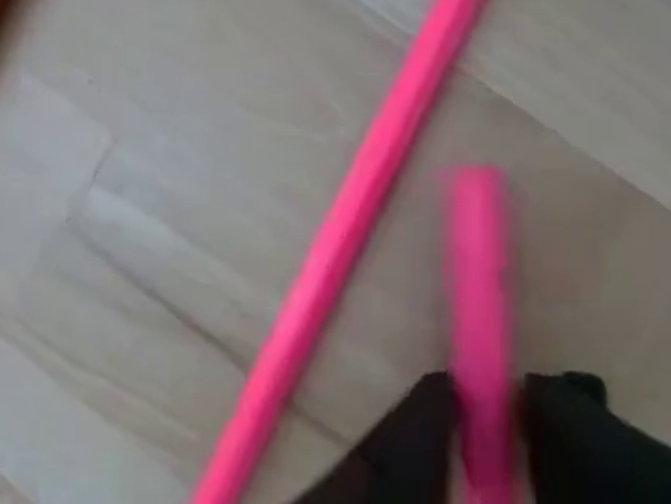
Q1. Give the depth of the point at (532, 98) relative to the camera. (in cm) Round it. Digits only.
A1. 8

Q2. what is distance between the point at (594, 320) and the point at (587, 96)
(in cm) Round it. Digits only.
A2. 3

Q3. How far does the camera sit from the point at (643, 236) (cm)? Round it. Digits only.
A3. 8

Q4. the camera and the point at (594, 320) less than 4 cm apart? (yes/no)
A4. No

Q5. At what distance from the camera does the point at (587, 96) appear (cm)? Round it. Digits only.
A5. 8

Q6. Please tell me the depth of the point at (399, 79) as seen from the camera. (in cm) Round it. Digits only.
A6. 9

